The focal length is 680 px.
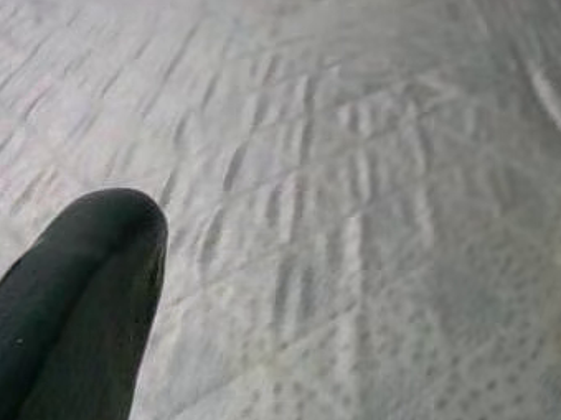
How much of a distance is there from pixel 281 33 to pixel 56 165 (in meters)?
0.424

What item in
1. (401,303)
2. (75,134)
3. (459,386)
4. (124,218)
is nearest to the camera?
(124,218)

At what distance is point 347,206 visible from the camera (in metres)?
0.675

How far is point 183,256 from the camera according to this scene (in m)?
0.623

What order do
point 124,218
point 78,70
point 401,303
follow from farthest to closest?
point 78,70, point 401,303, point 124,218

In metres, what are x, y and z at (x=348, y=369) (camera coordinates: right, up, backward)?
(0.054, -0.123, -0.515)

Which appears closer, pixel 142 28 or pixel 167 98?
pixel 167 98

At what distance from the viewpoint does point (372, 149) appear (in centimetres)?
75.8

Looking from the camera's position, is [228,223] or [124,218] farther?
[228,223]

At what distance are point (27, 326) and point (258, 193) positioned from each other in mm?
629

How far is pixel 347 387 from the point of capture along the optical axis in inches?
19.73

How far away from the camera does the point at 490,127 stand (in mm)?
794

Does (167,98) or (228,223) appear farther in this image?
(167,98)

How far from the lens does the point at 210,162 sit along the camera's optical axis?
2.446ft

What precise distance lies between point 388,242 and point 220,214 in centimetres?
16.8

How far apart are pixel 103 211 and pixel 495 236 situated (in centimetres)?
59.2

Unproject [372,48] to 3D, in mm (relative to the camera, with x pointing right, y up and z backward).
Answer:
(136, 237, -971)

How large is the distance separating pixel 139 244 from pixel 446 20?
3.428 ft

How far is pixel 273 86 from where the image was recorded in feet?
2.891

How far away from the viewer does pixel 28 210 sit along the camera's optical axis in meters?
0.690

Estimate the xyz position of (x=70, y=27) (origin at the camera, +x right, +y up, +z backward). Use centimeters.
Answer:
(-32.2, 28.3, -105.5)

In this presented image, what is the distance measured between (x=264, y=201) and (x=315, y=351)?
0.661 ft

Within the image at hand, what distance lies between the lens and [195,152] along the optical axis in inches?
29.99
